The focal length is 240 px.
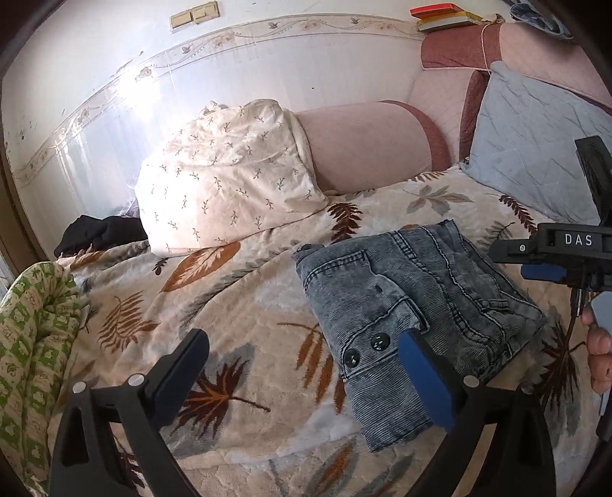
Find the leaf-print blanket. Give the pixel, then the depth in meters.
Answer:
[237, 306], 0.290 meters

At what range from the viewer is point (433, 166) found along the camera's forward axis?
53.2cm

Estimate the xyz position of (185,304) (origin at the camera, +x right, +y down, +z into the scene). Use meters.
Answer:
(-0.167, 0.059, 0.305)

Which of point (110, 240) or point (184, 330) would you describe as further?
point (110, 240)

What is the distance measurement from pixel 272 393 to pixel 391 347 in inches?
4.60

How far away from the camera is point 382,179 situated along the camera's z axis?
52.4 centimetres

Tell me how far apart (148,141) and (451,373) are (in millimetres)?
902

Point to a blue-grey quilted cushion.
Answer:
[536, 141]

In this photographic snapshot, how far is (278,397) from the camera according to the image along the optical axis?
0.187m

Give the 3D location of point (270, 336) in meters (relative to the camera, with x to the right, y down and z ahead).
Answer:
(-0.035, 0.080, 0.246)

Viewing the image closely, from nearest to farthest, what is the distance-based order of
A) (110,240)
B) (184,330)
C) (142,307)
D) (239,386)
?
(239,386), (184,330), (142,307), (110,240)

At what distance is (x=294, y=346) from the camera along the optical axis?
0.231m

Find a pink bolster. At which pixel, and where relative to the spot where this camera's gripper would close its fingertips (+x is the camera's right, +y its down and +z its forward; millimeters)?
(367,145), offset (157, -315, 365)

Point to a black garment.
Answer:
(100, 233)

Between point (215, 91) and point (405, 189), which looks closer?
point (405, 189)

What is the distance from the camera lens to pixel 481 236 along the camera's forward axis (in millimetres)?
293

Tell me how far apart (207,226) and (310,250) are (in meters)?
0.232

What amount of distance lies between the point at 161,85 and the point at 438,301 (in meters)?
0.897

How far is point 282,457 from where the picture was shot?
138 millimetres

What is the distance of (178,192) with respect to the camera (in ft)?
1.282

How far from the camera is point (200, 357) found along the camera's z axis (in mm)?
94
